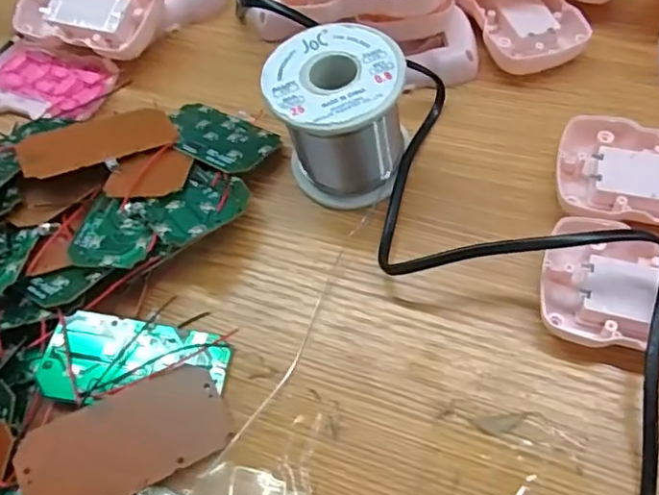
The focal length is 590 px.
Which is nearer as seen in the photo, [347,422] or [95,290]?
[347,422]

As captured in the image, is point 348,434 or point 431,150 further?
point 431,150

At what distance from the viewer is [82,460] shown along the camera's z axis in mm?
238

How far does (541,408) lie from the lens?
0.759 ft

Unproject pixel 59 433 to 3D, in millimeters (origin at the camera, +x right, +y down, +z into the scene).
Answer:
(-103, 71, 241)

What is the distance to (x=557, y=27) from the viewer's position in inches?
11.98

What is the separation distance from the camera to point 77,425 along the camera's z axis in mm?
243

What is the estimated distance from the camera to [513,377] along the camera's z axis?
0.783ft

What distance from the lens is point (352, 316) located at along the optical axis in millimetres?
264

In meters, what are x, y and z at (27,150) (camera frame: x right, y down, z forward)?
(-0.151, -0.050, 0.305)

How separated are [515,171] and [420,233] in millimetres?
61

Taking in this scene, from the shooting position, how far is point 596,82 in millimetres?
303

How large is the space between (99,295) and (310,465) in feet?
0.40

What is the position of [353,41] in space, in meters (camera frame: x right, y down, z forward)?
(0.011, -0.093, 0.258)

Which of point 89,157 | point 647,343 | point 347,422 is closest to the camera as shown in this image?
point 647,343

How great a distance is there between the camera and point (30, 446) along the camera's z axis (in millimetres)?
238

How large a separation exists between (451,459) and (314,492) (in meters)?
0.05

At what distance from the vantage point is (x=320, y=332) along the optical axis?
26.3 cm

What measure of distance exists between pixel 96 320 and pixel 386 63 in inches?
6.69

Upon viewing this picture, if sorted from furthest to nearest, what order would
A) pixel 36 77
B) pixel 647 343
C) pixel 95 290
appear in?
pixel 36 77
pixel 95 290
pixel 647 343

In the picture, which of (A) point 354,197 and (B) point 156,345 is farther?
(A) point 354,197

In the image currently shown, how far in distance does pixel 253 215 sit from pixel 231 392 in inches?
3.52

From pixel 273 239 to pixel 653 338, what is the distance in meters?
0.17
